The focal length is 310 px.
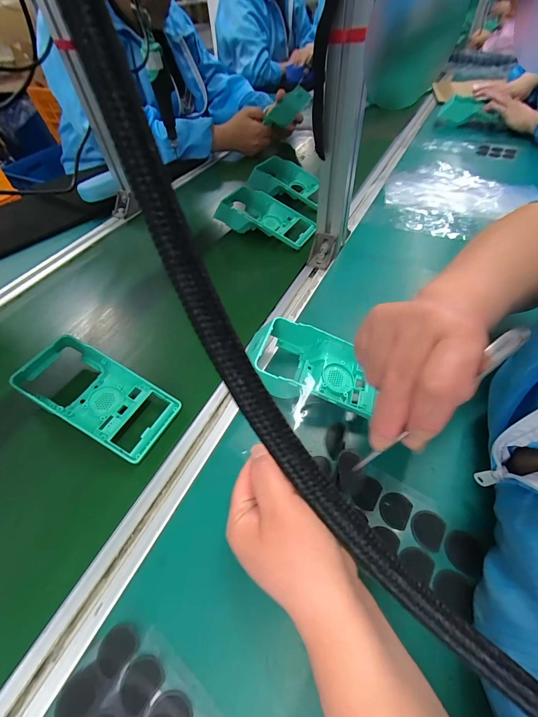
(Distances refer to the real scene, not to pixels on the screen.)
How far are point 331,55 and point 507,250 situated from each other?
0.878 feet

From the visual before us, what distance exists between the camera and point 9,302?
1.643 ft

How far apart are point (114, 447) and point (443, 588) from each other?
1.048ft

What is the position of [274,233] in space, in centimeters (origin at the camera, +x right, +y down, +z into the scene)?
(1.0, -22.3, 54.7)

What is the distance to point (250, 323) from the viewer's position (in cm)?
62.1

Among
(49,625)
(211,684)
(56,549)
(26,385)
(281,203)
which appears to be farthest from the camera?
(281,203)

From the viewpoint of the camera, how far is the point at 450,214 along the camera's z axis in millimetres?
566

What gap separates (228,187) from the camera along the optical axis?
777 mm

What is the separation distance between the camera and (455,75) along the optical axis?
112.5cm

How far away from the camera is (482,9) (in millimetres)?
1208

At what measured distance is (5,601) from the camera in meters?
0.27

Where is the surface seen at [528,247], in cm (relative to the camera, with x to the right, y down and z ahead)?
(23.2, -9.9, 27.4)

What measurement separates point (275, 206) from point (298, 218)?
0.176 ft

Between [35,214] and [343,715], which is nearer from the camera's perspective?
[343,715]

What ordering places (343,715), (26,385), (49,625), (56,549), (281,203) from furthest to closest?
(281,203) > (26,385) > (56,549) > (49,625) > (343,715)

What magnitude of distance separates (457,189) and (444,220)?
0.361 feet

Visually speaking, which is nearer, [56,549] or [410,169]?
[56,549]

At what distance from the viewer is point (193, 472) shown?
30.8 cm

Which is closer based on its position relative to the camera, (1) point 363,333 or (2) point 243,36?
(1) point 363,333

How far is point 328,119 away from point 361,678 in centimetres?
49.8

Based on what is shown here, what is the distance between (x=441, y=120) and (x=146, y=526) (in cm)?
113.8

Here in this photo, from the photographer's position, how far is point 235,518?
8.38 inches

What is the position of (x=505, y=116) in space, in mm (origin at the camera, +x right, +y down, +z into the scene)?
(594, -608, 771)
